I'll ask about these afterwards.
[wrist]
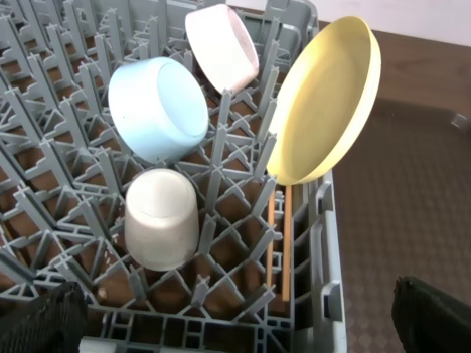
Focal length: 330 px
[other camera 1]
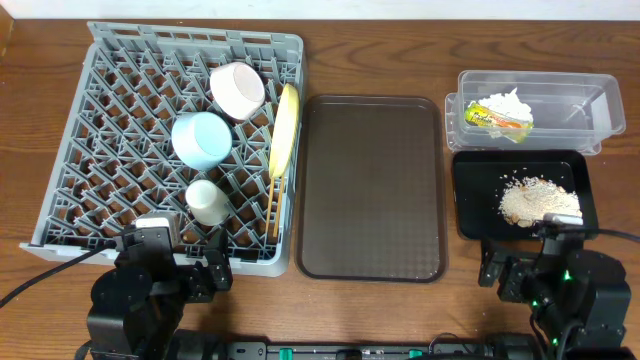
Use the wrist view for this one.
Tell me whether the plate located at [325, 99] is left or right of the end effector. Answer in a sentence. The answer is right.
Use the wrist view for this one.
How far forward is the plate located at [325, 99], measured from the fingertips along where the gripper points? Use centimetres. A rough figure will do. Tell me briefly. 30 centimetres or so.
